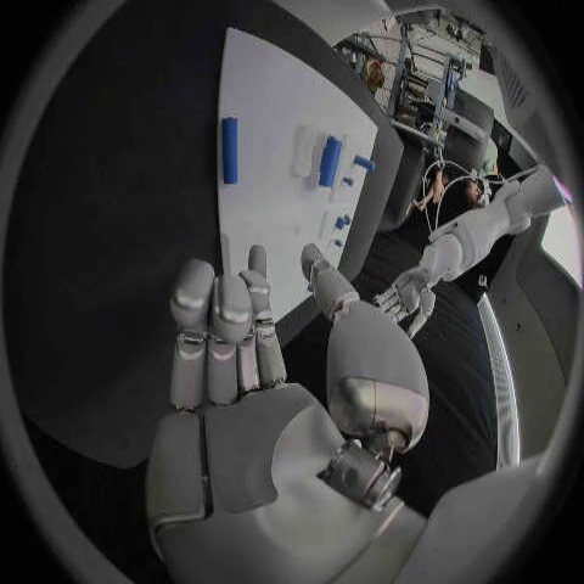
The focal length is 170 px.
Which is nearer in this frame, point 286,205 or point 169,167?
point 169,167

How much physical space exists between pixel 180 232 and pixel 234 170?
0.241 feet

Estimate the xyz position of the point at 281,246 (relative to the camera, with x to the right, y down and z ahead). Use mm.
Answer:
(-10, -59, 262)

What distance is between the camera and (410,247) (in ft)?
7.71

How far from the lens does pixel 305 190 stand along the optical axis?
23.3cm

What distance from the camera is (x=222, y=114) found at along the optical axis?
106 mm

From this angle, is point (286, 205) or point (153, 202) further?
point (286, 205)

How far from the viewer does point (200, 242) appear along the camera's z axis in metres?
0.16

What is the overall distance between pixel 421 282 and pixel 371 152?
0.29 m

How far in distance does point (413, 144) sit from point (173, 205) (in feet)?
5.37

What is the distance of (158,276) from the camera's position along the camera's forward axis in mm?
143

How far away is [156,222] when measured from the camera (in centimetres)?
11.8

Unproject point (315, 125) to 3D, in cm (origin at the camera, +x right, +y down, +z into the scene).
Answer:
(3.8, -18.1, 17.7)

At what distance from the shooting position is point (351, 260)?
629mm

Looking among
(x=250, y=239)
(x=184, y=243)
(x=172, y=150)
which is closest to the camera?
(x=172, y=150)

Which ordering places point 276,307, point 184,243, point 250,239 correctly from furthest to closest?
1. point 276,307
2. point 250,239
3. point 184,243

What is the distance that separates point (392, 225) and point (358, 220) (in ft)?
3.53

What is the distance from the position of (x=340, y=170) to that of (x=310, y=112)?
120 millimetres

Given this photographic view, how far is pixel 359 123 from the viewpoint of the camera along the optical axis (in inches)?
9.07

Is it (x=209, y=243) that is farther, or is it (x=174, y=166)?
(x=209, y=243)

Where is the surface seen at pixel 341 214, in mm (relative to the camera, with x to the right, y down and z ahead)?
(125, -144, 354)

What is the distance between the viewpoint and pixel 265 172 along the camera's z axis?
0.17 m

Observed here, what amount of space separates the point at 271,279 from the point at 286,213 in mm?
96
